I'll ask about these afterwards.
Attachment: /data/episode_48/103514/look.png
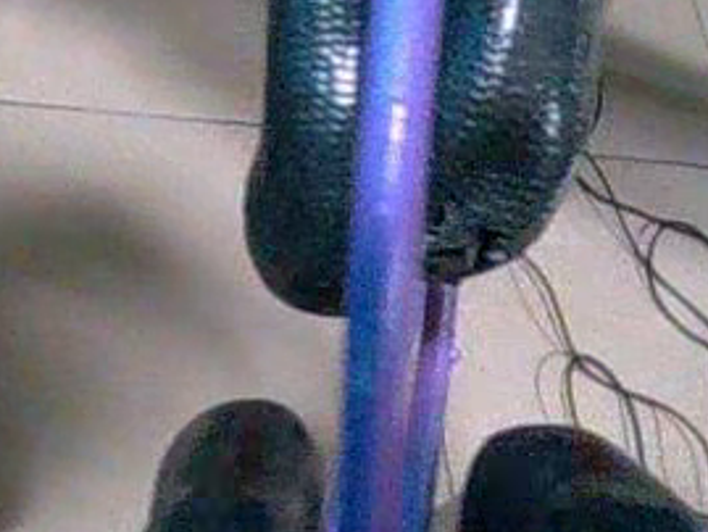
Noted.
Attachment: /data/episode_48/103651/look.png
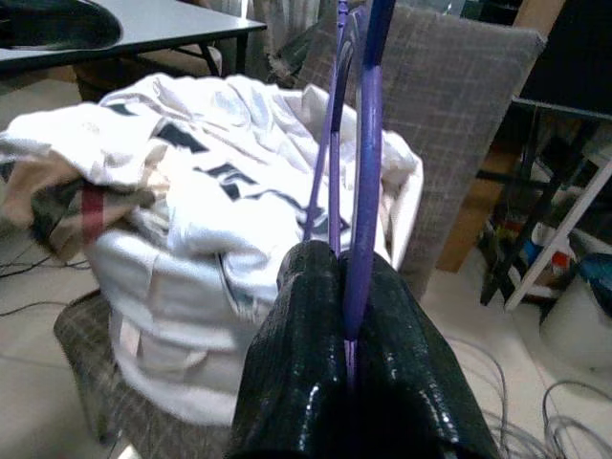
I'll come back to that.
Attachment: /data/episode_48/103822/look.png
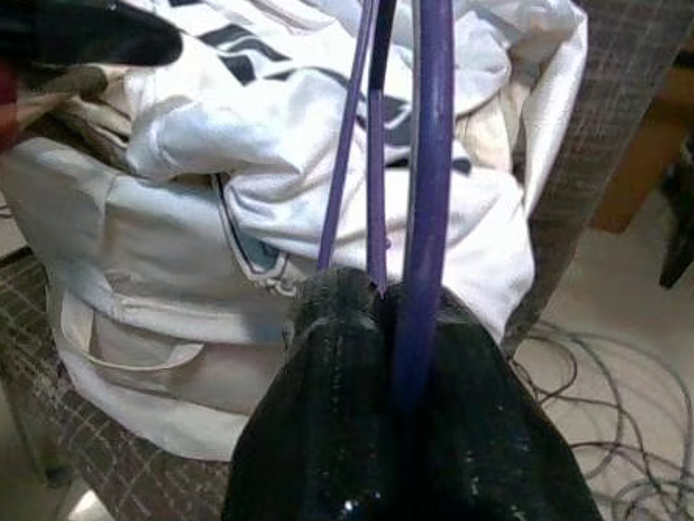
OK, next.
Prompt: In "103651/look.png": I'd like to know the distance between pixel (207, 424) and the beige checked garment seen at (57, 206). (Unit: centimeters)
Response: 32.5cm

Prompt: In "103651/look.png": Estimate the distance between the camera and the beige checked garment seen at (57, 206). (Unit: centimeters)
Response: Roughly 34.8cm.

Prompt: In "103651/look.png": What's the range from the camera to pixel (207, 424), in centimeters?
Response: It's 49.5cm away.

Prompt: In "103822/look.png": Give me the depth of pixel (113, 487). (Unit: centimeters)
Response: Roughly 49.9cm from the viewpoint.

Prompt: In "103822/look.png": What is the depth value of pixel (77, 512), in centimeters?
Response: Estimated at 87.0cm.

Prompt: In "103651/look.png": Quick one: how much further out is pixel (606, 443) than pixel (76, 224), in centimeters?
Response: The gap is 66.5cm.

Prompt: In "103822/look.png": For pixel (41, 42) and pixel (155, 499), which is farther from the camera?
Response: Pixel (155, 499) is farther.

